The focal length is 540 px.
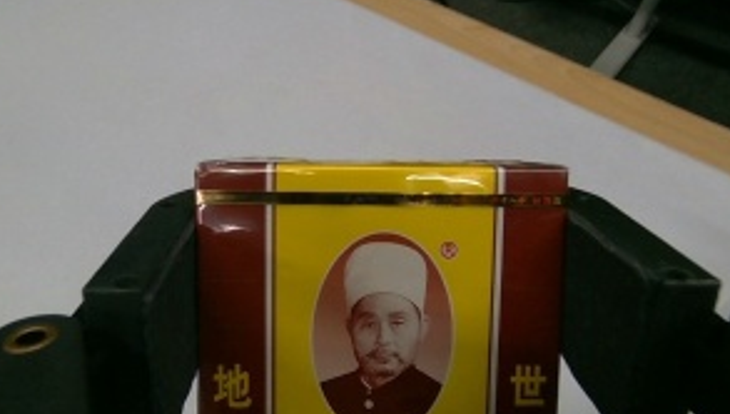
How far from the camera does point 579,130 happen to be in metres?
0.358

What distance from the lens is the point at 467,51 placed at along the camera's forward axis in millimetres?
427

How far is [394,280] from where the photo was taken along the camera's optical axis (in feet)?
0.275

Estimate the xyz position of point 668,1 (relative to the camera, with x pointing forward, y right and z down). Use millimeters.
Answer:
(1743, 957, -651)

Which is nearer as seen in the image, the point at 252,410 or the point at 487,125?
the point at 252,410

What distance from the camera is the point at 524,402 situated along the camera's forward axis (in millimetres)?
88

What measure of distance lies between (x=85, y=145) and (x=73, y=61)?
0.082 meters

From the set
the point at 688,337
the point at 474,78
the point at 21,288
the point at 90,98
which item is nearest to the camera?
the point at 688,337

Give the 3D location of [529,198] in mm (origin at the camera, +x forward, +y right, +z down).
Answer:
(85, 25, -1)

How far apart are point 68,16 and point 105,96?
0.314ft

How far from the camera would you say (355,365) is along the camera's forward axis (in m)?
0.084

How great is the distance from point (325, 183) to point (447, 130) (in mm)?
272

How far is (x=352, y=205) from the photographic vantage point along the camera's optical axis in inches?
3.25

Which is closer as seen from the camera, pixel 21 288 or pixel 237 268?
pixel 237 268

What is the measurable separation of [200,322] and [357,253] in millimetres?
26

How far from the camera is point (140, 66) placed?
352mm

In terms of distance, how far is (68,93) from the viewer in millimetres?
330

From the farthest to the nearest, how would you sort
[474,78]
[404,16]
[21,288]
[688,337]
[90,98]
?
[404,16], [474,78], [90,98], [21,288], [688,337]

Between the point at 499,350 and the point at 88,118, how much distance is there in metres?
0.310

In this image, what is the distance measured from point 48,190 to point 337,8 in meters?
0.242

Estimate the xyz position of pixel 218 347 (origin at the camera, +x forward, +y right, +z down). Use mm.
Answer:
(82, -23, 22)

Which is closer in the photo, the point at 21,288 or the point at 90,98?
the point at 21,288

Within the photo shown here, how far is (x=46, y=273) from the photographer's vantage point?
0.841 ft
